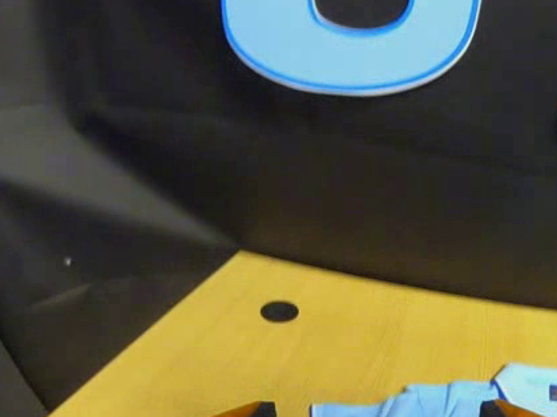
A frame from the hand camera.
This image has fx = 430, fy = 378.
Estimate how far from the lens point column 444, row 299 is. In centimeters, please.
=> approx. 57.6 centimetres
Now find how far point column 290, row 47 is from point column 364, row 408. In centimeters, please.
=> approx. 44.7 centimetres
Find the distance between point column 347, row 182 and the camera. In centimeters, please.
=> approx. 52.4 centimetres
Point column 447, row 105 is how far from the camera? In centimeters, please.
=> approx. 41.2 centimetres
